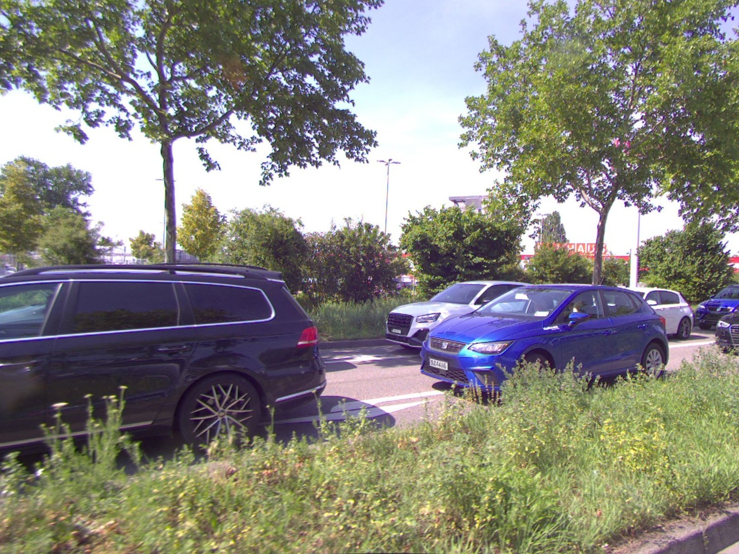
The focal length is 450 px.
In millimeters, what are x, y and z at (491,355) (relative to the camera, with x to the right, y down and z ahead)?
(1438, 882, 5267)

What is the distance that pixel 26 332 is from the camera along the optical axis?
330cm

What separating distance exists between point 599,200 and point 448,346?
1391 cm

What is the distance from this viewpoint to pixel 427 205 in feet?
79.3

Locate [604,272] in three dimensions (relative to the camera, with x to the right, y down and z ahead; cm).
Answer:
(1514, -27, 2849)

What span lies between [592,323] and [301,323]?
13.3 feet

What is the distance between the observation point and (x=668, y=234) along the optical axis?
117 ft

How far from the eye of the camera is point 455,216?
23465 millimetres

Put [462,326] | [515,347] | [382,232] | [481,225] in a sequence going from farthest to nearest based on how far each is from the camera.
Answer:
[481,225], [382,232], [462,326], [515,347]

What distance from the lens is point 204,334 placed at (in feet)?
12.6

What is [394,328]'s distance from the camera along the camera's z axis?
8.93 meters

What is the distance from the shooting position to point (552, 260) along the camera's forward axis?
87.2 feet

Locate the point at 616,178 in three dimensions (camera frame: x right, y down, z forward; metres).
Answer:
(9.09, -3.48, 16.26)

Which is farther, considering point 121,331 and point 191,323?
point 191,323

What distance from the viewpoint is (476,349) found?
5.47m

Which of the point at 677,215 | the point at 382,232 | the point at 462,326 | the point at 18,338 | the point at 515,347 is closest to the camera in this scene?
the point at 18,338

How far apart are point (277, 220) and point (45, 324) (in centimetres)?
1445

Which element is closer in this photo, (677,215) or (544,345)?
(544,345)

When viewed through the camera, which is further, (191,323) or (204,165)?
(204,165)

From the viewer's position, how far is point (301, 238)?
61.0 feet

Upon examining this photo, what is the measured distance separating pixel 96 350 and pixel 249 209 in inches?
567

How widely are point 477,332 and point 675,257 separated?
36591 mm

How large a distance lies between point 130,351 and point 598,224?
57.2 feet
